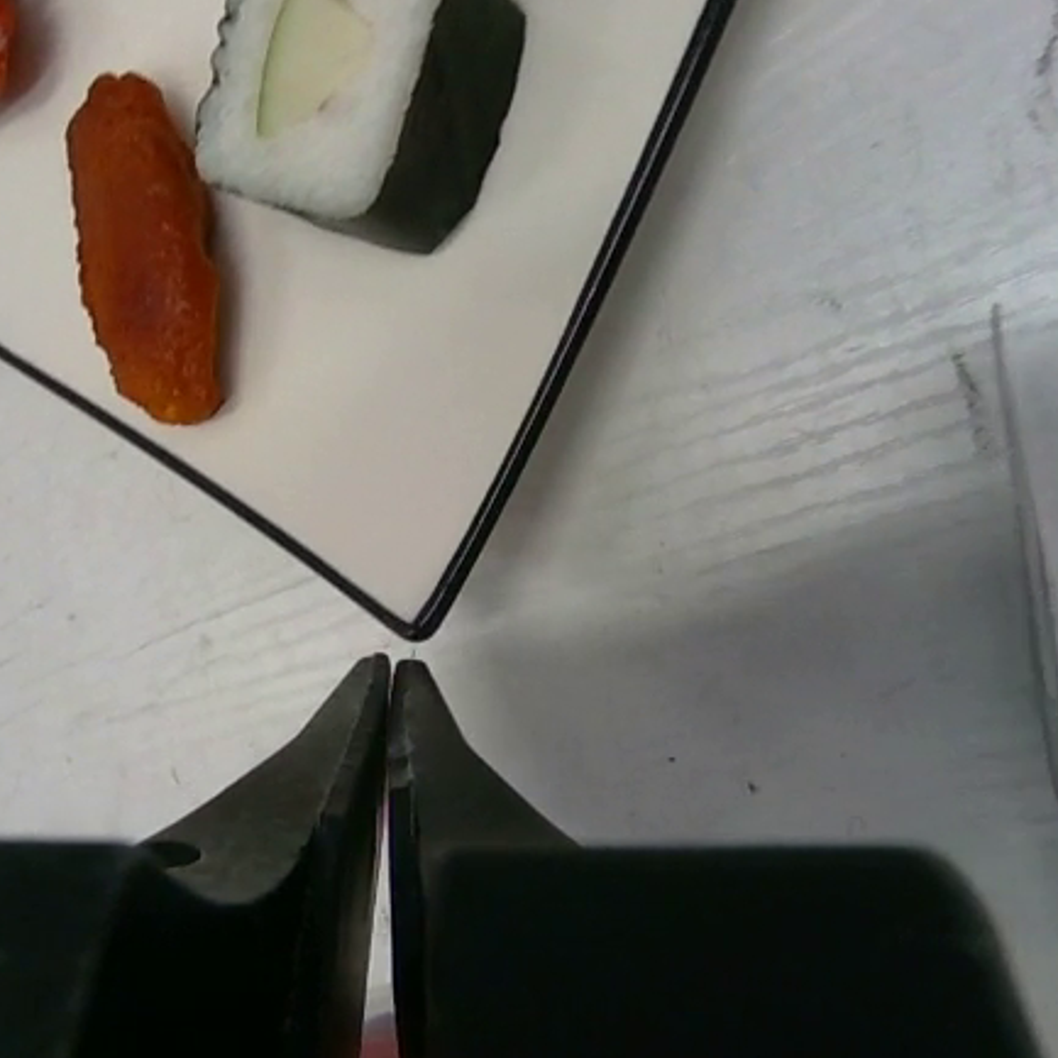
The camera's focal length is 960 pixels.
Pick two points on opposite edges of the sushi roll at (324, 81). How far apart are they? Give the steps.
Physical size ≈ 4.6 cm
Endpoints: (216, 53), (499, 128)
Size in pixels = √((499 - 216)² + (128 - 53)²) = 293 px
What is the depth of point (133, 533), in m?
0.218
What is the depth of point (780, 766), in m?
0.149
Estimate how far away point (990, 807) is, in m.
0.134
